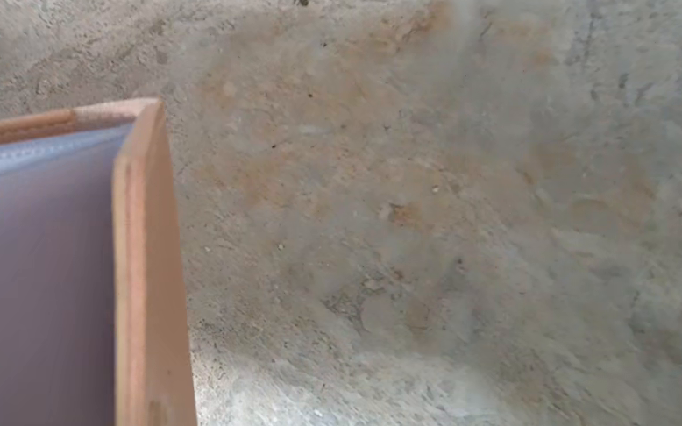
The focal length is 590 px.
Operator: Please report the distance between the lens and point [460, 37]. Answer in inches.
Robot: Roughly 8.6 inches from the viewpoint.
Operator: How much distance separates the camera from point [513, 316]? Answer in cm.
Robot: About 20.5 centimeters.
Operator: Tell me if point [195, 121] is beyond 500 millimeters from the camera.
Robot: No
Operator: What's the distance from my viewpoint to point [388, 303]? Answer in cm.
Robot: The depth is 21.0 centimeters.
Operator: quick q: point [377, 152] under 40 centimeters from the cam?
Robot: Yes
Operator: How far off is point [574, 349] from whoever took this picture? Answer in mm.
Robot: Roughly 202 millimeters.
